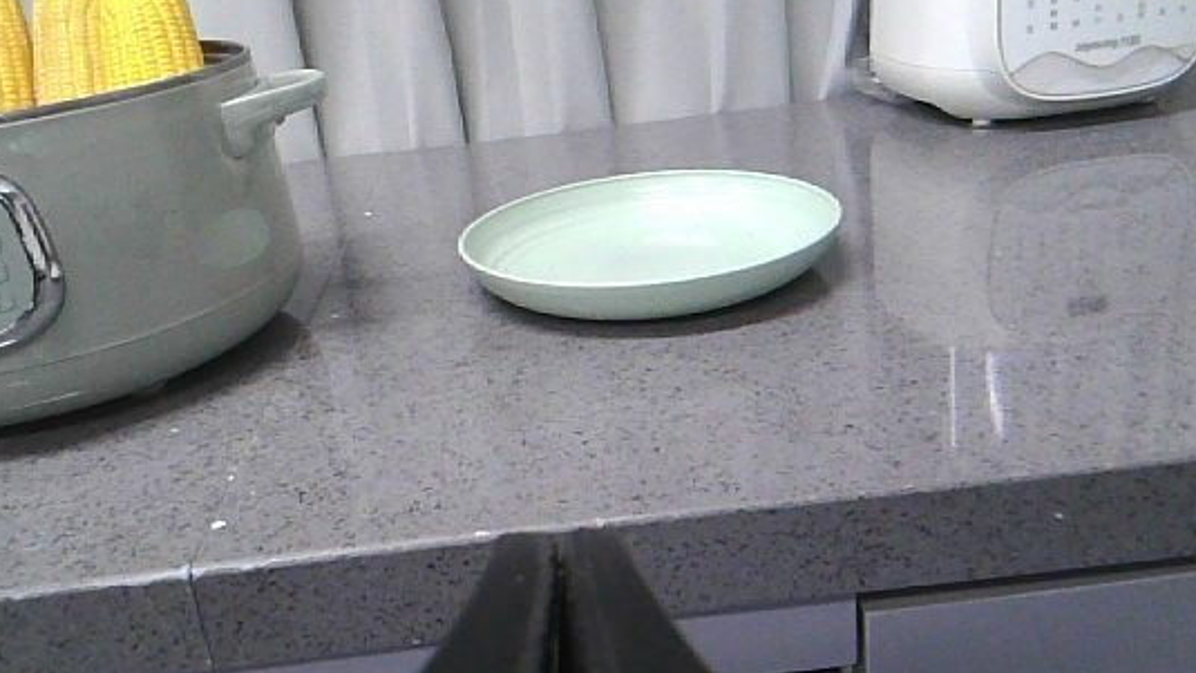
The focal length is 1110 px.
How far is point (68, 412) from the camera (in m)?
0.48
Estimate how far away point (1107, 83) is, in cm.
75.9
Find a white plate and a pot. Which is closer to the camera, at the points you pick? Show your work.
White plate: at (667, 242), depth ~ 61.5 cm
Pot: at (57, 258), depth ~ 44.2 cm
Depths: 44.2 < 61.5
Answer: pot
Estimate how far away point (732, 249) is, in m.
0.59
